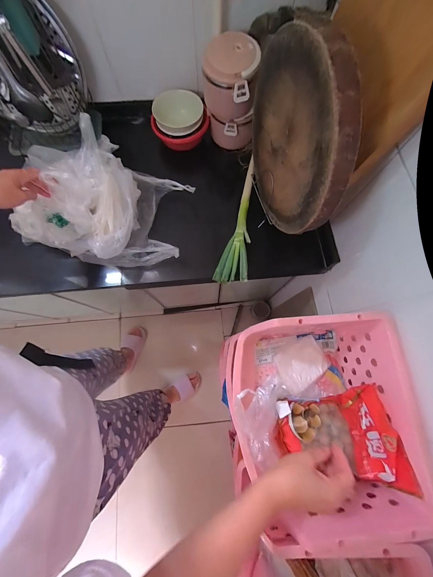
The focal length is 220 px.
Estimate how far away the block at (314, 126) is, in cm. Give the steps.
Edge pixels: (306, 21), (289, 234)
Real size ≈ 45.6 cm
Apparent size = √((306 - 289)² + (234 - 21)²) = 214 px
Depth = focal length × real size / apparent size = 220 × 45.6 / 214 = 46.9 cm
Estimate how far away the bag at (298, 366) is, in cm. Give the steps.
Edge pixels: (279, 380), (321, 349)
Real size ≈ 13.7 cm
Apparent size = √((321 - 279)² + (380 - 349)²) = 52 px
Depth = focal length × real size / apparent size = 220 × 13.7 / 52 = 58.0 cm
